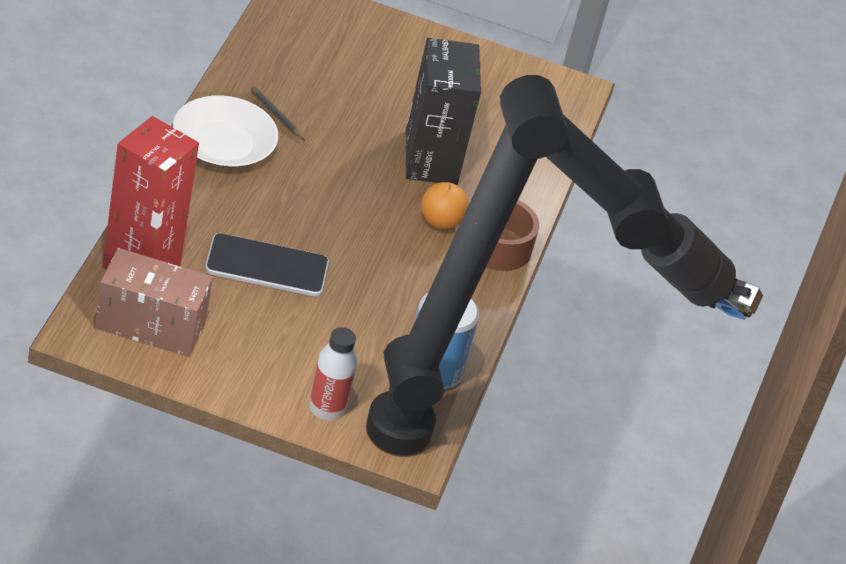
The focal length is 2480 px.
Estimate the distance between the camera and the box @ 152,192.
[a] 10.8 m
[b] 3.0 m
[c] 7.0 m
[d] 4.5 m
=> [b]
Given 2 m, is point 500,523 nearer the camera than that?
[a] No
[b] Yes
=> [a]
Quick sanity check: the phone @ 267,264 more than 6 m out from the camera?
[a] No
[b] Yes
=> [a]
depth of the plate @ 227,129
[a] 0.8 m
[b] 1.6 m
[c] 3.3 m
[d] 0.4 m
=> [c]
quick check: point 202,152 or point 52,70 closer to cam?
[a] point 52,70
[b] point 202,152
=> [b]
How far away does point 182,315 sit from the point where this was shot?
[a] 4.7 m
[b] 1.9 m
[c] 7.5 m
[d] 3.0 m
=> [d]
